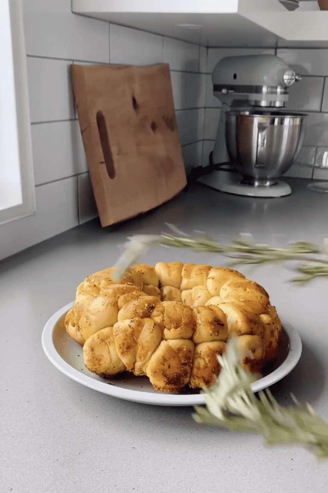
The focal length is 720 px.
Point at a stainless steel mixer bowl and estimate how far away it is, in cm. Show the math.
Location: (264, 143)
Edges: (230, 158), (304, 125)
Size in the image = sqrt((304 - 230)^2 + (158 - 125)^2) = 81 px
Actual size: about 19.3 cm
Distance = focal length * actual size / size in the image = 720 * 19.3 / 81 = 171.6 cm
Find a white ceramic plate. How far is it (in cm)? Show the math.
Location: (133, 383)
Edges: (50, 360), (285, 375)
Size in the image = sqrt((285 - 50)^2 + (375 - 360)^2) = 235 px
Actual size: about 30.1 cm
Distance = focal length * actual size / size in the image = 720 * 30.1 / 235 = 92.2 cm
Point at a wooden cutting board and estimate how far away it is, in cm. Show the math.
Location: (128, 137)
Edges: (116, 66), (140, 211)
Size in the image = sqrt((140 - 116)^2 + (211 - 66)^2) = 147 px
Actual size: about 30.2 cm
Distance = focal length * actual size / size in the image = 720 * 30.2 / 147 = 147.9 cm
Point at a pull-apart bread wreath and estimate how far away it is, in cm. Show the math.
Location: (171, 322)
Edges: (65, 322), (279, 324)
Size in the image = sqrt((279 - 65)^2 + (324 - 322)^2) = 214 px
Actual size: about 27.0 cm
Distance = focal length * actual size / size in the image = 720 * 27.0 / 214 = 90.8 cm
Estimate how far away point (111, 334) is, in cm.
89.7
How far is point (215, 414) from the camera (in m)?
0.661
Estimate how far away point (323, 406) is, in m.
0.930
